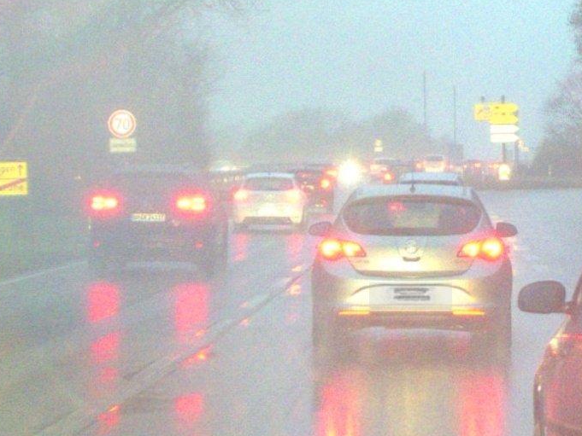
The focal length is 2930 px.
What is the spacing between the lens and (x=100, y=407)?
50.9 metres

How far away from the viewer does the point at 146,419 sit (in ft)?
167

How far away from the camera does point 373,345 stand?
24794 mm

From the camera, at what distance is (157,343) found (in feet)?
168

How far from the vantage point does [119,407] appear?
50930 millimetres

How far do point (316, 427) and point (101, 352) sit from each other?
26.4 m

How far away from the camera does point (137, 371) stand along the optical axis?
5108 centimetres

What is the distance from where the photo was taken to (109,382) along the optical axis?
5098cm

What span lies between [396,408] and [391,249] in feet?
4.38

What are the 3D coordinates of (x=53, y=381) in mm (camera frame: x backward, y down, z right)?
(-50897, 2817, -4095)

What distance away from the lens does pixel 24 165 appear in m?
50.9

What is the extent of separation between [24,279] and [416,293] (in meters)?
26.7

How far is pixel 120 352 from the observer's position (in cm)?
5096

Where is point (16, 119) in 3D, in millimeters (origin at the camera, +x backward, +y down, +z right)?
(-50945, -1682, -4723)

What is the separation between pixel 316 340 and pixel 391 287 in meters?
0.78

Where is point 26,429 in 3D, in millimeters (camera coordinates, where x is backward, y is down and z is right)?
(-50966, 3641, -4551)
